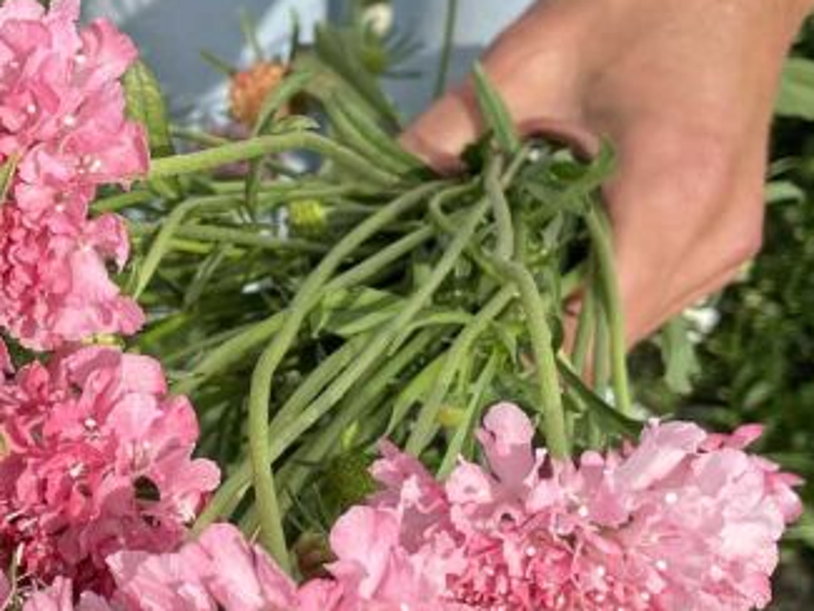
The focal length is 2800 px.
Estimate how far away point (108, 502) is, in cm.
44.6
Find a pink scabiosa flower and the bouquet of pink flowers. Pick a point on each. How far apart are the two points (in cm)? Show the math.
Pink scabiosa flower: pixel (602, 544), depth ≈ 45.9 cm
Bouquet of pink flowers: pixel (123, 569), depth ≈ 43.3 cm
Difference in the image plane ≈ 7.9 cm
Depth difference = 45.9 - 43.3 = 2.6 cm
Total distance = sqrt(difference in the image plane^2 + depth difference^2) = sqrt(7.9^2 + 2.6^2) = 8.3 cm
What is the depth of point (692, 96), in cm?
57.9
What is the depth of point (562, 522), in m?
0.458
